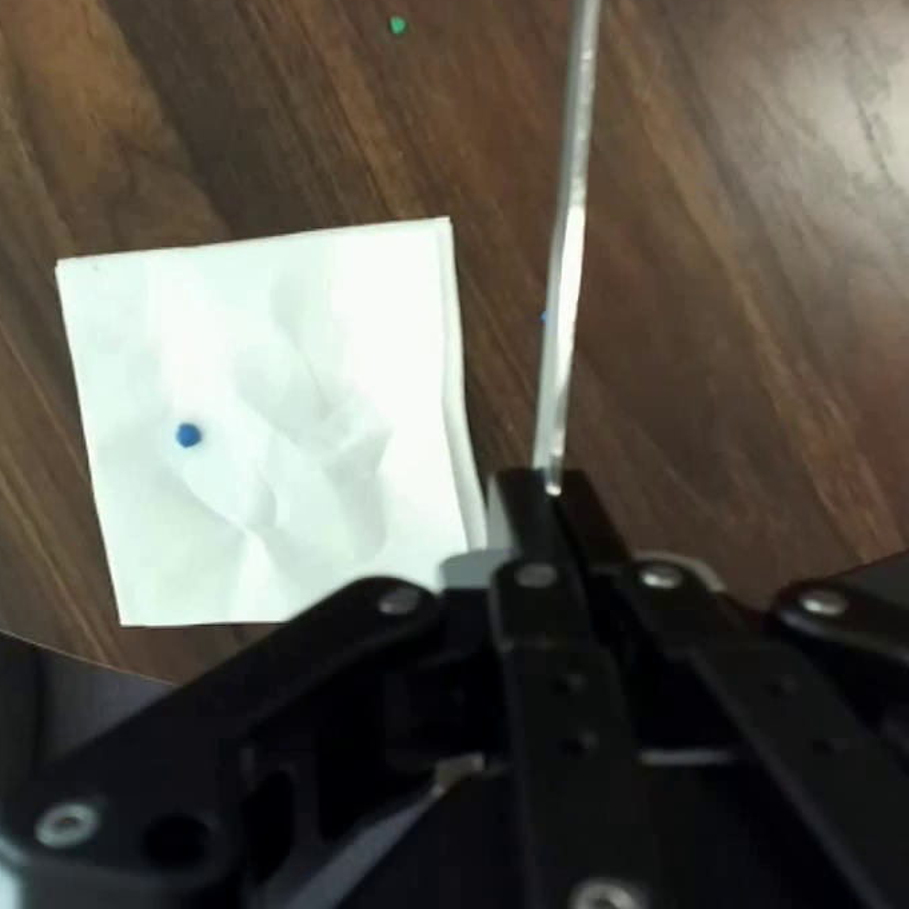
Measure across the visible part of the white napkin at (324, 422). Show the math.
Actual size ≈ 12.0 cm
Edge pixels: (88, 449), (464, 407)
Size in pixels = √((464 − 88)² + (449 − 407)²) = 378 px
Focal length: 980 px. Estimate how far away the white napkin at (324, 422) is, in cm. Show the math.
Depth = focal length × actual size ÷ size in pixels = 980 × 12.0 ÷ 378 = 31.1 cm
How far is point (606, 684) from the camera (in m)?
0.10
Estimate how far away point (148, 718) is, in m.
0.10
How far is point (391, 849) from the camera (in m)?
0.09
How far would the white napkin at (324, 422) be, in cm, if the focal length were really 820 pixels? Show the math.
Depth = focal length × actual size ÷ size in pixels = 820 × 12.0 ÷ 378 = 26.0 cm
